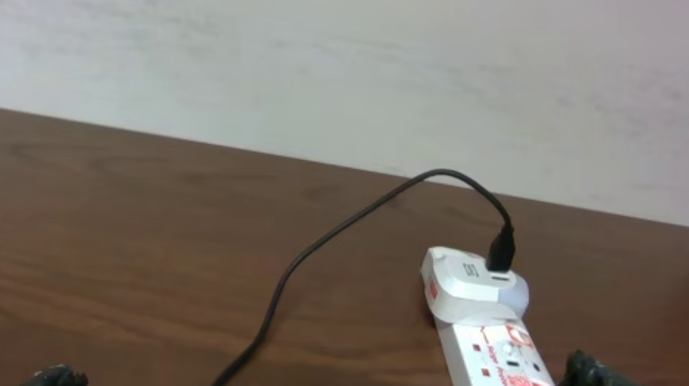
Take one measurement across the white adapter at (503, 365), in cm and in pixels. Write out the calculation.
Real size: about 6.2 cm
Edge pixels: (453, 380), (538, 355)
Size in the image = sqrt((538 - 453)^2 + (380 - 355)^2) = 89 px
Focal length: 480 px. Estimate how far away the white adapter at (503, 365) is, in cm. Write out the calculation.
Distance = focal length * real size / size in the image = 480 * 6.2 / 89 = 33.4 cm
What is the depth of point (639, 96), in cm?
56.1
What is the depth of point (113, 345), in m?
0.308
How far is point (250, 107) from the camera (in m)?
0.590
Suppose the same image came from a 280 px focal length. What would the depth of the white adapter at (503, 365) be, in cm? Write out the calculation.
Distance = focal length * real size / size in the image = 280 * 6.2 / 89 = 19.5 cm
